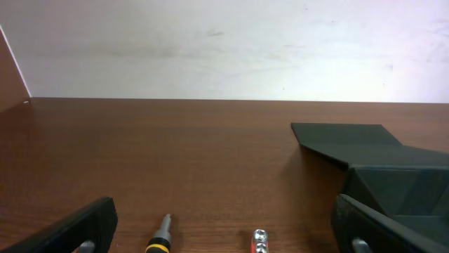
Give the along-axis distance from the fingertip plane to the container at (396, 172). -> 14.2 centimetres
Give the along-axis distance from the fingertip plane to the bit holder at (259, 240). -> 9.6 centimetres
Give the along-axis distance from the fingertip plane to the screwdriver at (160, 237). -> 9.6 centimetres
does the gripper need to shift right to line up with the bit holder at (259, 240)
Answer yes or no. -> yes
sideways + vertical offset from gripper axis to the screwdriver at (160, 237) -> 7.0 centimetres to the left / 14.3 centimetres down
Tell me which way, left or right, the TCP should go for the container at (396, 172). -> right
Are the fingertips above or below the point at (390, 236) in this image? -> above
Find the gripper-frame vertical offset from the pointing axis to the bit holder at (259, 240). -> 14.6 centimetres down
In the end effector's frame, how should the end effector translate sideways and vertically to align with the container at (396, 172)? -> 20.0 centimetres to the right / 9.0 centimetres down
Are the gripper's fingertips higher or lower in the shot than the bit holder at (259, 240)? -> higher
